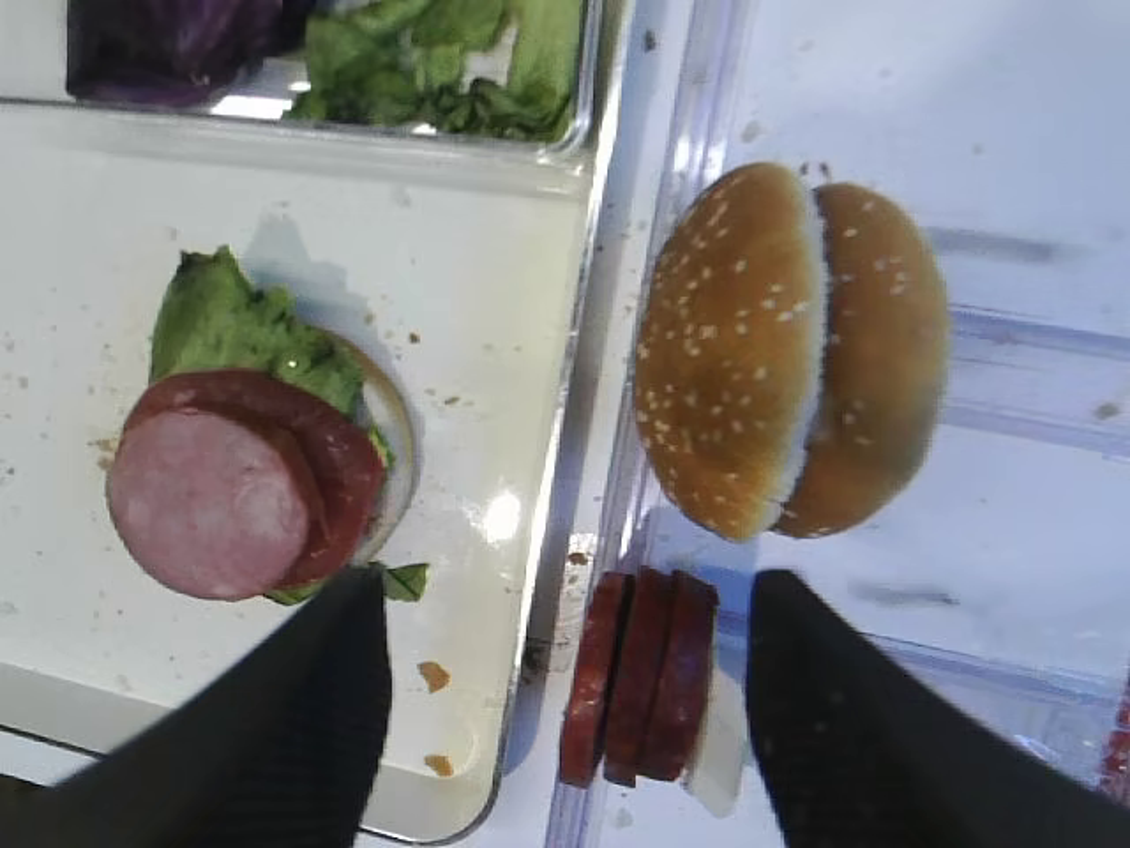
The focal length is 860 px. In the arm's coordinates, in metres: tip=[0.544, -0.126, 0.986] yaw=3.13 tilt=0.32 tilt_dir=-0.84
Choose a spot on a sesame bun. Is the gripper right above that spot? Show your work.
Sesame bun: at (731, 331)
Spot straight below the gripper: (655, 468)
Error right in the image ≈ 0.019 m
Error up in the image ≈ 0.037 m
Image right, in the arm's axes = (cos(yaw), sin(yaw)) = (cos(3.13), sin(3.13)) = (-1.000, 0.012)
Image up, in the arm's axes = (-sin(yaw), cos(yaw)) = (-0.012, -1.000)
Move = error right * image right + error up * image up = 0.019 * (-1.000, 0.012) + 0.037 * (-0.012, -1.000) = (-0.019, -0.037) m
Goal = tip + move = (0.544, -0.126) + (-0.019, -0.037) = (0.525, -0.163) m
Distance to move = sqrt((-0.019)^2 + (-0.037)^2) = 0.042 m
Lined up (within 0.02 m)? 0.042 >= 0.02, so no
